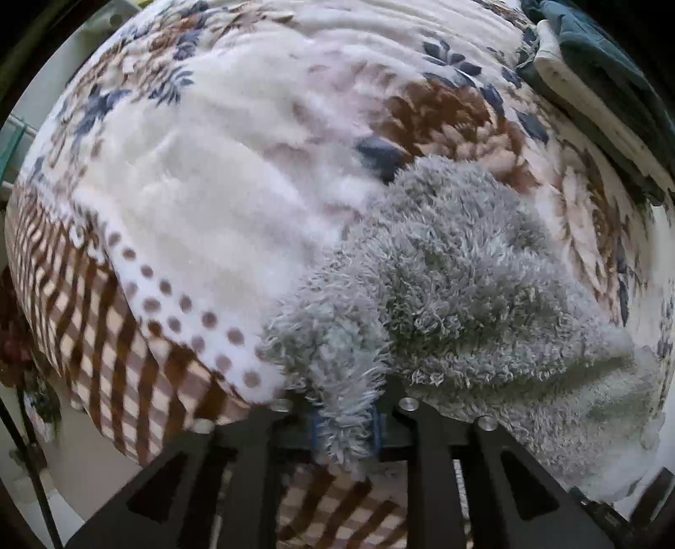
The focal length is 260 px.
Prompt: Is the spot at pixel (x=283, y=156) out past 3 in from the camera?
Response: Yes.

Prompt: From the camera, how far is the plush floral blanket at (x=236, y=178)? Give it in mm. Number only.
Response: 150

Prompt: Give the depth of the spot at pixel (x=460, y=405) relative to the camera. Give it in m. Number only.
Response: 0.103

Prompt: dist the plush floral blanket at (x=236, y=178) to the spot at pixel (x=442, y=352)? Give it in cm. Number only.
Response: 15.7

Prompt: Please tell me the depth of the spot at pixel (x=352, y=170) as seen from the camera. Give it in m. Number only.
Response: 0.157

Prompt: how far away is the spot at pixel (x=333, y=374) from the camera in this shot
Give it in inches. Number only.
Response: 3.4

